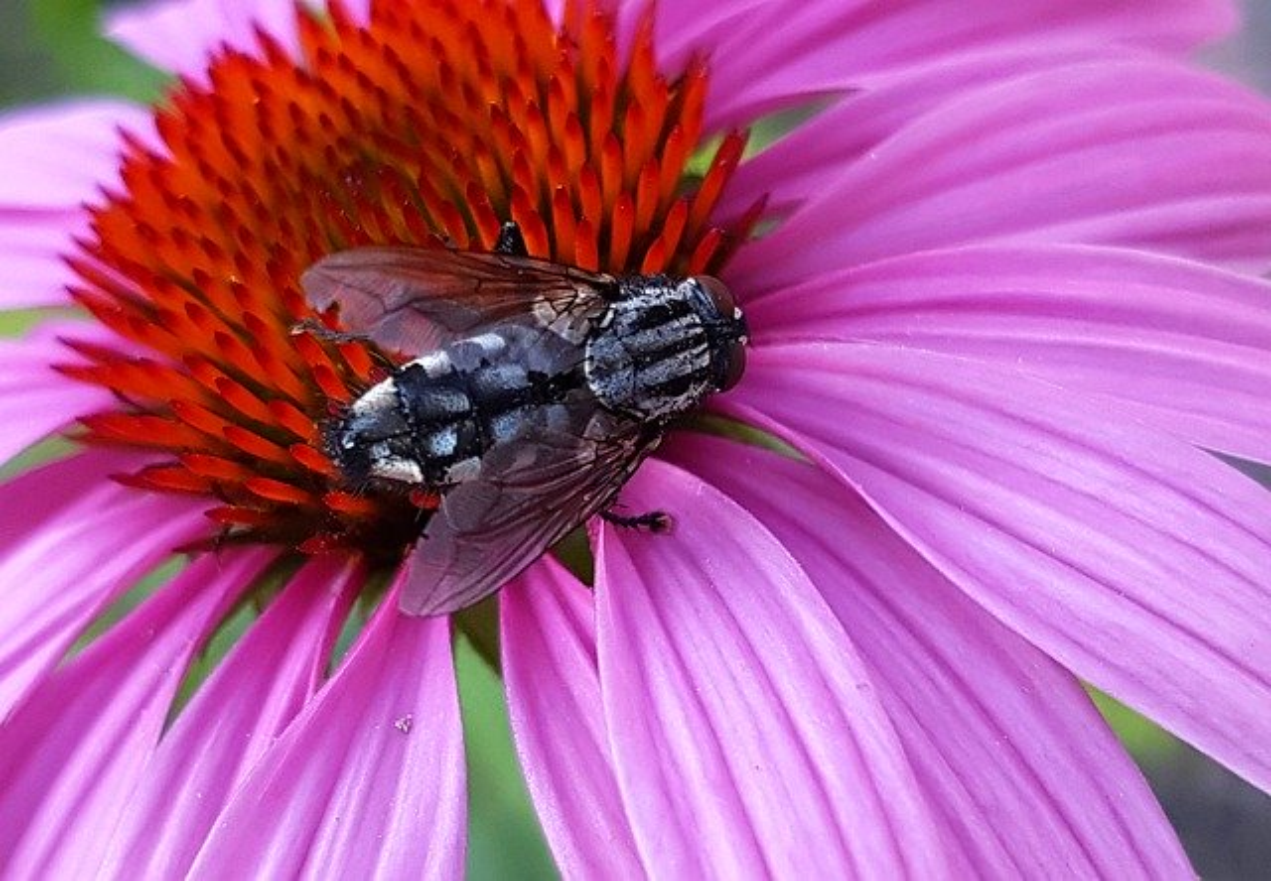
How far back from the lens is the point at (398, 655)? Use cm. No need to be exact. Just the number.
7
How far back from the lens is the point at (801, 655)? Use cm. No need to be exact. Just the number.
6
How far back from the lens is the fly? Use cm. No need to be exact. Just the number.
7
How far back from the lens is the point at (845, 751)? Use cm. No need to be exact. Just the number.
6
